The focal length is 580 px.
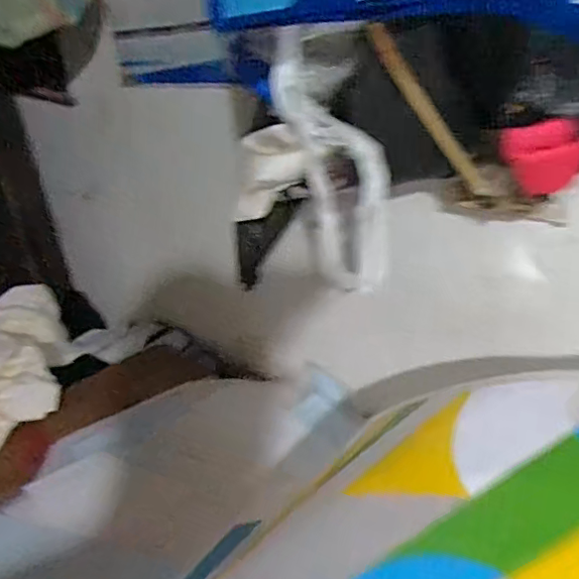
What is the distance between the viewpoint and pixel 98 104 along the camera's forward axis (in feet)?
3.379

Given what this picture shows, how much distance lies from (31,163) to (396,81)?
3.088 ft

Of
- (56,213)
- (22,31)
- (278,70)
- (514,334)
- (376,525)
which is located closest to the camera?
(278,70)

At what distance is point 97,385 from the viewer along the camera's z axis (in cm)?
103.5

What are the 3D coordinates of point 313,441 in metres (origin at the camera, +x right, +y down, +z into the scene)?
(0.035, 0.225, 0.858)

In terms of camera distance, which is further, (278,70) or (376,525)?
(376,525)

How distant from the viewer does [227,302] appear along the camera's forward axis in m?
1.034

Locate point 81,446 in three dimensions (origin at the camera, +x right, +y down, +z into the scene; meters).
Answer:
(-0.308, 0.232, 0.855)

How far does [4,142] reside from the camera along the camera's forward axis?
1.107 m

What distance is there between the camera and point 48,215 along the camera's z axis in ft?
3.926

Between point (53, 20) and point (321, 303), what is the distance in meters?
0.580

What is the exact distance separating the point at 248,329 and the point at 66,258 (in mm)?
473

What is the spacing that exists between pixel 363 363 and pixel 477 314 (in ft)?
0.671

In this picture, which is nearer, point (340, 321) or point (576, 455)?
point (576, 455)

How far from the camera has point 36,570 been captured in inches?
28.65

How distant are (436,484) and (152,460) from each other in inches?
20.29

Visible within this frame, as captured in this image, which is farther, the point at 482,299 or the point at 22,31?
the point at 22,31

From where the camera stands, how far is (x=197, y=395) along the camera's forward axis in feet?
3.257

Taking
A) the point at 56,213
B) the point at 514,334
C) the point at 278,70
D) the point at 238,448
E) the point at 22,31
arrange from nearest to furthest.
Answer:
the point at 278,70 < the point at 514,334 < the point at 22,31 < the point at 238,448 < the point at 56,213

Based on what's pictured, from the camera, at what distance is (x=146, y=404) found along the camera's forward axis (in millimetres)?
943

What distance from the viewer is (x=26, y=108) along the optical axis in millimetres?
1157

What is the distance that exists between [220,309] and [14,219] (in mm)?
422

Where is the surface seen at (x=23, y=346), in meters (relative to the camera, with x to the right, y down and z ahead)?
(-0.417, 0.090, 0.907)
